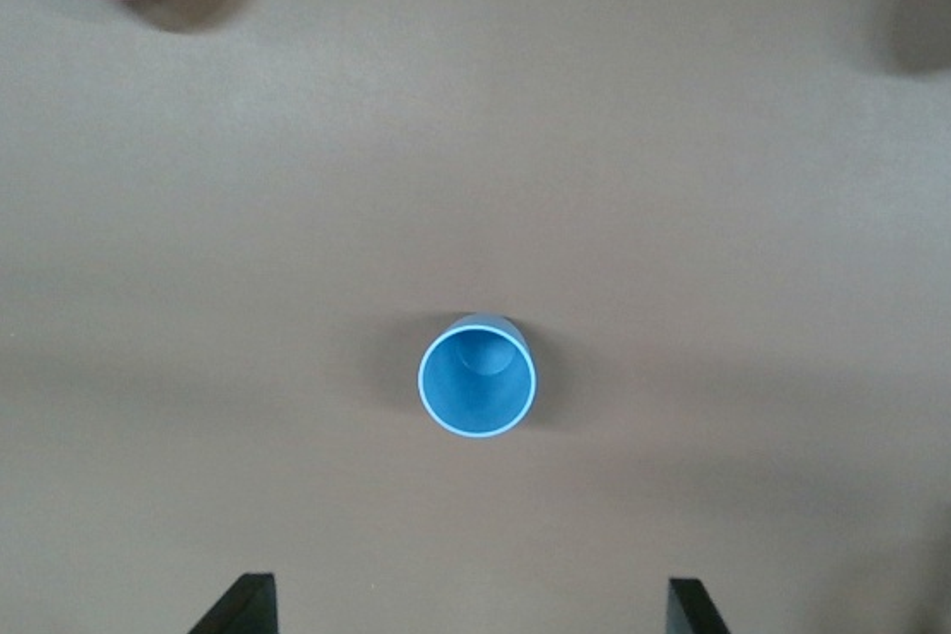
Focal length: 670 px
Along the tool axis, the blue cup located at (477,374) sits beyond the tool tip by thirty-eight centimetres.
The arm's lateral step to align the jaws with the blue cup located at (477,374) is two centimetres left.
